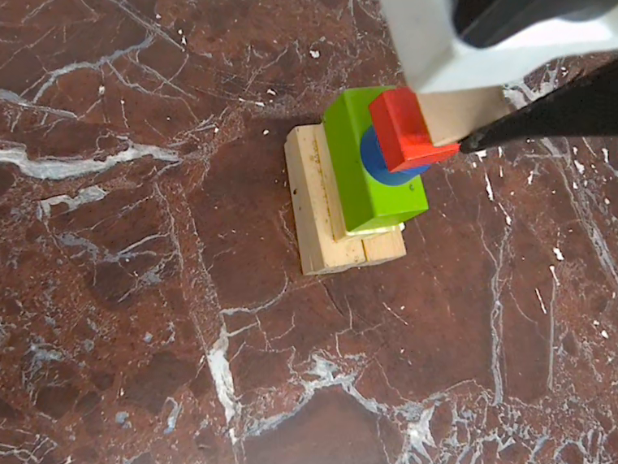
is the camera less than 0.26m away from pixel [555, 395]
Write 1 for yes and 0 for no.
0

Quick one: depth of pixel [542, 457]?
0.353m

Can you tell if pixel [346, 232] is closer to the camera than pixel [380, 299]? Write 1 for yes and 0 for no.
1

